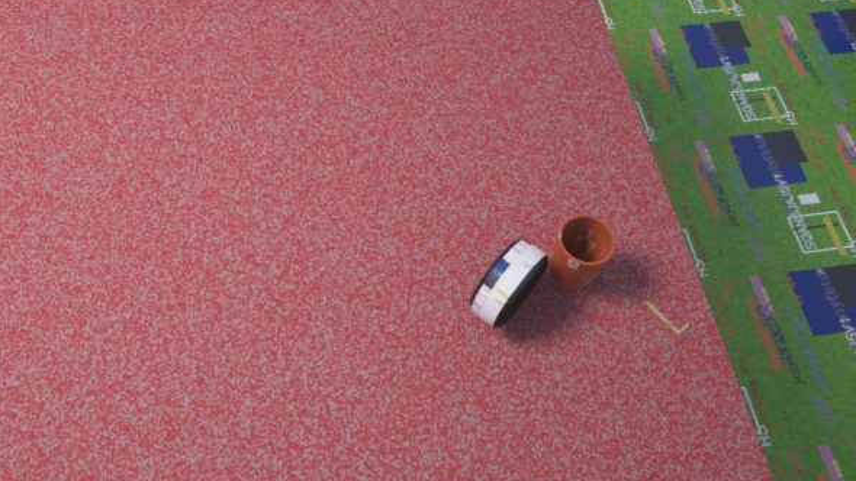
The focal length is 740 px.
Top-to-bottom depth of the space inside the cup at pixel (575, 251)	6.8 centimeters
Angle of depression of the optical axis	64 deg
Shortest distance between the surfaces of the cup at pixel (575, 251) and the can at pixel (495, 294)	0.8 centimeters
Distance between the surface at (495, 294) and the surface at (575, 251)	13.5 centimeters
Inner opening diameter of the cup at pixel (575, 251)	4.7 centimeters
